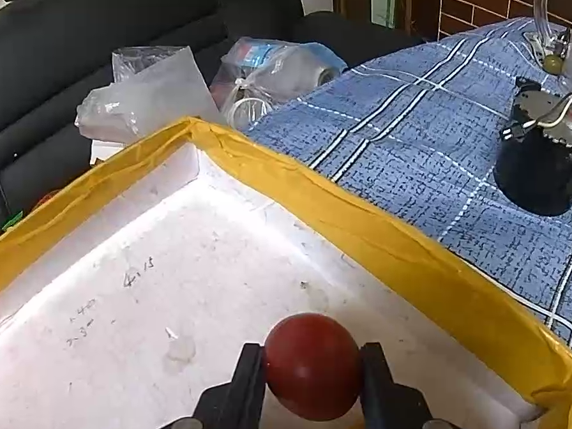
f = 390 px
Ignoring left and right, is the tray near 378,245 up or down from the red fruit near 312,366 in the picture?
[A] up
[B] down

[A] up

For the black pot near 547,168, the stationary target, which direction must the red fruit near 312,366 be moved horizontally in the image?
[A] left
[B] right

[B] right

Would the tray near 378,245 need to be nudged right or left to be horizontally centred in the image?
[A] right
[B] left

[B] left

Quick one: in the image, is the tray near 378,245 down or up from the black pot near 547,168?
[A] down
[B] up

[A] down

